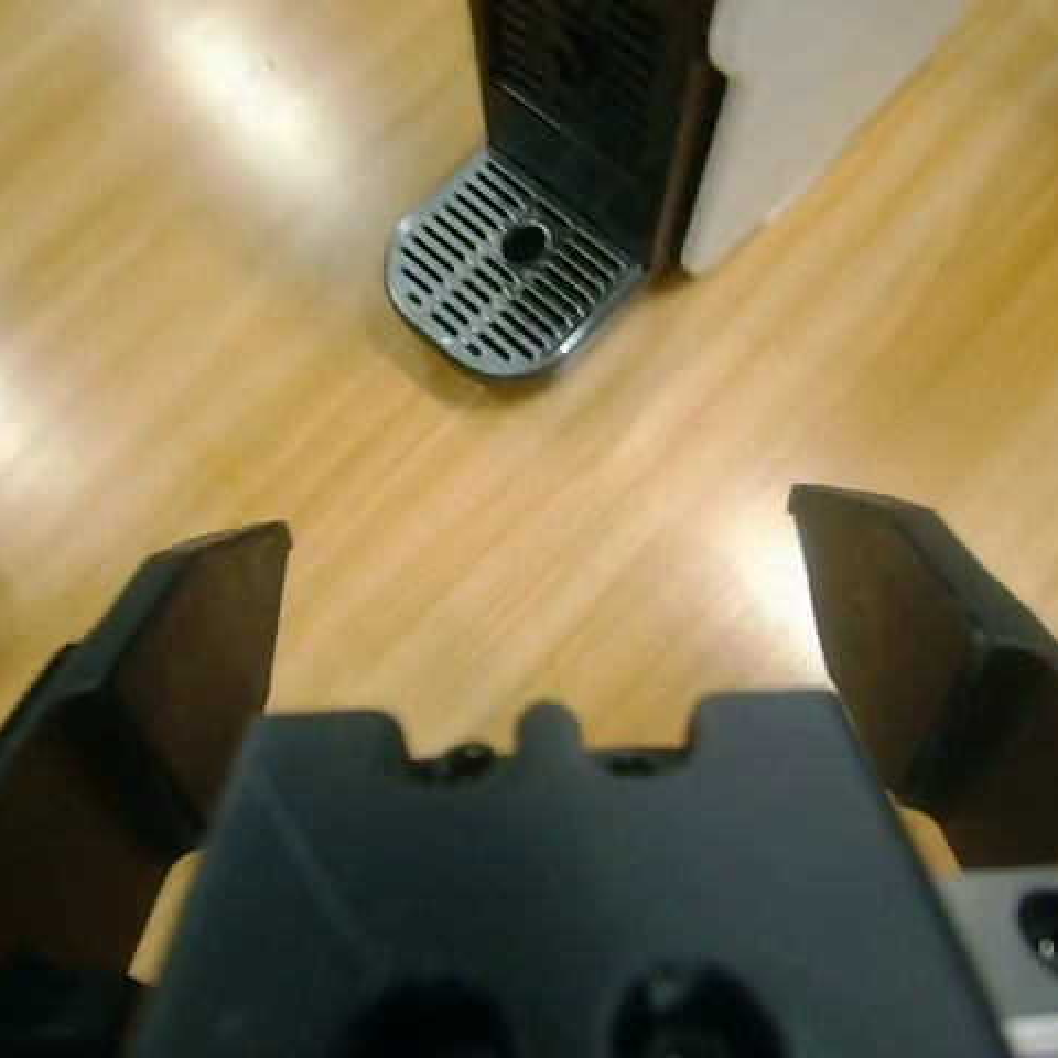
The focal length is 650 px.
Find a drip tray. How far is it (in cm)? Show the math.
Position in the image: (497, 270)
Opposite edges: (419, 210), (582, 341)
Apparent span = √((582 - 419)² + (341 - 210)²) = 209 px
Actual span ≈ 8.3 cm
Depth = focal length · actual span / apparent span = 650 · 8.3 / 209 = 25.8 cm
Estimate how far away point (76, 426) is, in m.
0.27
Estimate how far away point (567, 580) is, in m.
0.25
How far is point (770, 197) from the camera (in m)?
0.26
